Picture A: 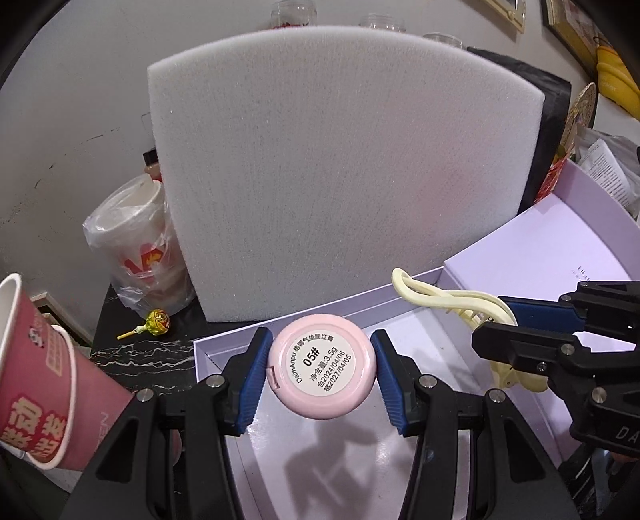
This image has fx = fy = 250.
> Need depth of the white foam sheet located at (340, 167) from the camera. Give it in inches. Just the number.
6.2
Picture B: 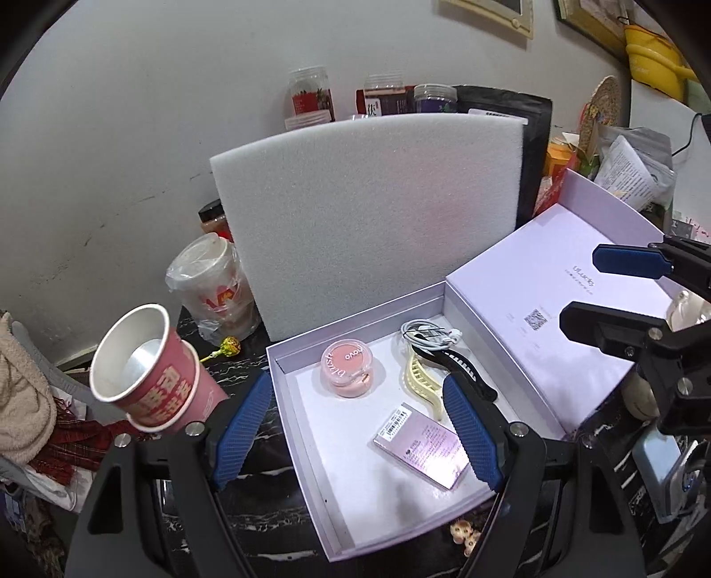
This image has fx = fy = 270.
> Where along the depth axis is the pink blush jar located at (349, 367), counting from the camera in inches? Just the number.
10.8
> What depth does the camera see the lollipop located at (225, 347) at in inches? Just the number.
13.1
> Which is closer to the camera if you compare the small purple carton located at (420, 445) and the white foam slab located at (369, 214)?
small purple carton
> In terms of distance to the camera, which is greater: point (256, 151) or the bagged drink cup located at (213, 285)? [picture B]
bagged drink cup located at (213, 285)
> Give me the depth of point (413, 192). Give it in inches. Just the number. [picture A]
6.9
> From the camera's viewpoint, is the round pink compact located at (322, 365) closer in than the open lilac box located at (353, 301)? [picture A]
Yes
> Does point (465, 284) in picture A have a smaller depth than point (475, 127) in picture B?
Yes
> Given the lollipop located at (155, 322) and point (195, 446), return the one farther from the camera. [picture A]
lollipop located at (155, 322)
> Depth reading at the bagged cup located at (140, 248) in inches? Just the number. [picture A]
6.9
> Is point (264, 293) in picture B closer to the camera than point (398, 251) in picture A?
No
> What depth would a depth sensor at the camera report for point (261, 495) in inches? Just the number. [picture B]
8.5
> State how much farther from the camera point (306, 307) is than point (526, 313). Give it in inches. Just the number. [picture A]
5.6
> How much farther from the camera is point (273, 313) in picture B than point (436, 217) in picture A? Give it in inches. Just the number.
5.5
